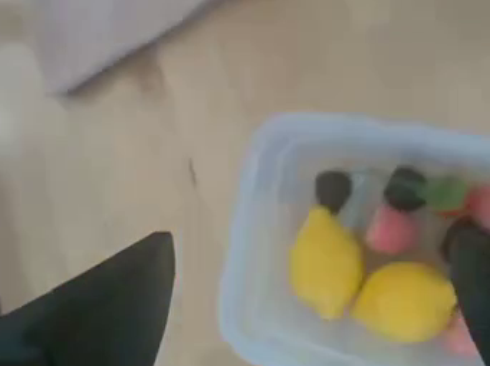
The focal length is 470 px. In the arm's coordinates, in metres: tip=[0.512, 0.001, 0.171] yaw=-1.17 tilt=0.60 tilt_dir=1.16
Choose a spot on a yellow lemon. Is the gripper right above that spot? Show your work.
Yellow lemon: pixel (407, 300)
Going straight down, the gripper lands at: (418, 238)
Error right in the image ≈ -0.001 m
Error up in the image ≈ -0.029 m
Image right, in the arm's axes = (cos(yaw), sin(yaw)) = (cos(-1.17), sin(-1.17)) = (0.390, -0.921)
Image up, in the arm's axes = (-sin(yaw), cos(yaw)) = (0.921, 0.390)
Move = error right × image right + error up × image up = -0.001 × (0.390, -0.921) + (-0.029) × (0.921, 0.390) = (-0.027, -0.010) m
New position = tip + move = (0.512, 0.001) + (-0.027, -0.010) = (0.485, -0.009) m
Length of the move = √((-0.027)² + (-0.010)²) = 0.029 m
Lined up (within 0.02 m)? 0.029 ≥ 0.02, so no
